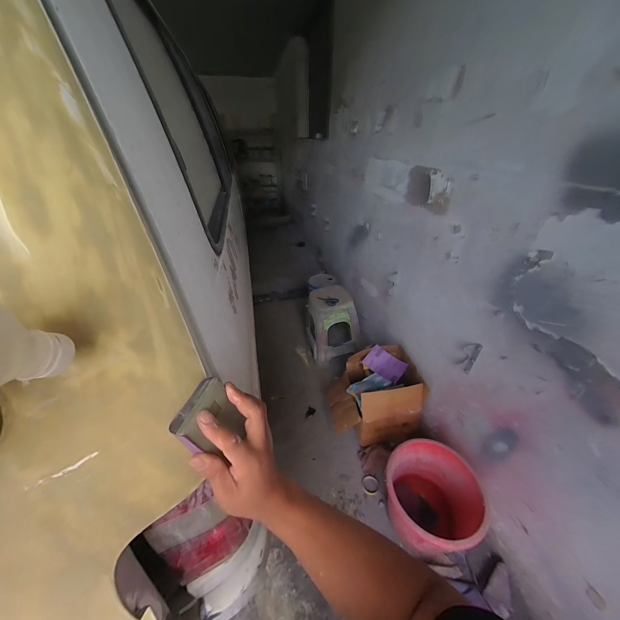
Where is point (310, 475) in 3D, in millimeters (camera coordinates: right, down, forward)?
(3, 841, 1325)

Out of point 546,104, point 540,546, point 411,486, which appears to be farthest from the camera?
point 411,486

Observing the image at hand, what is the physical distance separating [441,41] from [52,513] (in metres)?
1.782

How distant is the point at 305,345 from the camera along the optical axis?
242.1 centimetres

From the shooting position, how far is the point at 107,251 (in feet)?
0.743

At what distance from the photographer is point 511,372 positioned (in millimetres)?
914

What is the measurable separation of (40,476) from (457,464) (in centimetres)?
138.5

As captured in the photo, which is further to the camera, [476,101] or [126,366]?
[476,101]

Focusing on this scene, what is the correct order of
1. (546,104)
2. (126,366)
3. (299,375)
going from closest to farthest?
1. (126,366)
2. (546,104)
3. (299,375)

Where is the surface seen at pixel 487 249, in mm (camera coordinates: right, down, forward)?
(639, -217, 938)

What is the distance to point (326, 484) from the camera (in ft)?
4.301

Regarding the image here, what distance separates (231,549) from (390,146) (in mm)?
1893

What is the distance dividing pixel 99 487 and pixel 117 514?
0.136 feet

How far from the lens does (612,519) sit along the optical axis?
66.2 centimetres

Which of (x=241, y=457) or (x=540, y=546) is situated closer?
(x=241, y=457)

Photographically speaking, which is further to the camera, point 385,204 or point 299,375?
point 299,375

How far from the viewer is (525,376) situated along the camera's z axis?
87.0 cm

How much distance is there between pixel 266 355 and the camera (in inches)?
72.25

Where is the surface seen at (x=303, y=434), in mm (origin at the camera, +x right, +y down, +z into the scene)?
(-35, 719, 1512)

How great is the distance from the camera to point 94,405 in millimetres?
231

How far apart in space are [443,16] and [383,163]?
63.8 cm

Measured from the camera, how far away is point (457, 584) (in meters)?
1.001

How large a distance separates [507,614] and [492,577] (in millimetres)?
95
